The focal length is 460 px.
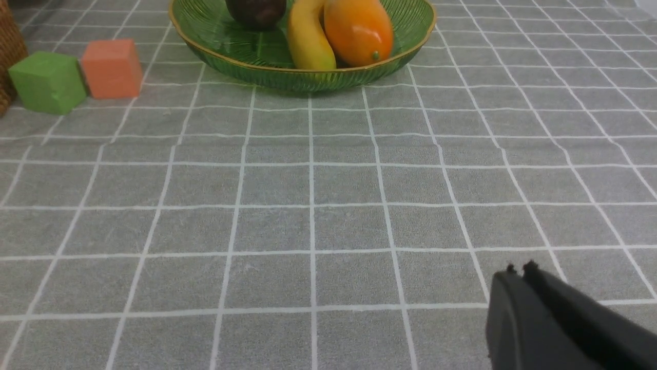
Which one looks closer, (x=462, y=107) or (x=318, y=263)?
(x=318, y=263)

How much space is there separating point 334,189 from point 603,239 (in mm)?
173

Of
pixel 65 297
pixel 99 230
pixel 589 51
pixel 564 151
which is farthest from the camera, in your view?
pixel 589 51

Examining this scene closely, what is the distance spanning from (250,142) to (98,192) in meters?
0.108

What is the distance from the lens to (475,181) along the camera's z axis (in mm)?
330

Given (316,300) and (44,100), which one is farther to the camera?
(44,100)

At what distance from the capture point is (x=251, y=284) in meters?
0.254

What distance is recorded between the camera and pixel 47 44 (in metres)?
0.458

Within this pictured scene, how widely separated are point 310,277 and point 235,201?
0.260ft

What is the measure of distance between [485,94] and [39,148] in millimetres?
360

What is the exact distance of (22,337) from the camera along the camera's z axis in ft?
0.747

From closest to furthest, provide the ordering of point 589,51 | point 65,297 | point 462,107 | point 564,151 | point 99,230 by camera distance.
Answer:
point 65,297 < point 99,230 < point 564,151 < point 462,107 < point 589,51

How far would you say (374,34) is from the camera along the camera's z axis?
1.329 feet

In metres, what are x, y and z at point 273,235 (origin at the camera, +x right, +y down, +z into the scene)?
(-0.039, 0.025, 0.282)

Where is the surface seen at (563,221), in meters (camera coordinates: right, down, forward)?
(0.145, 0.018, 0.303)

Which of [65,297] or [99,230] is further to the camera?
[99,230]

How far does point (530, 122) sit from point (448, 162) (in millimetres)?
97

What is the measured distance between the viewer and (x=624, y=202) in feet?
1.047

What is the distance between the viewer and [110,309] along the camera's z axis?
0.792ft

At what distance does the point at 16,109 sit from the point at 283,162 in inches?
8.89

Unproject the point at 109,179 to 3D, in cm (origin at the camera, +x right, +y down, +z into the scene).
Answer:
(-15.4, -0.9, 31.4)

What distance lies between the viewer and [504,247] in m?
0.284

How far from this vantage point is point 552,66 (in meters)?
0.464
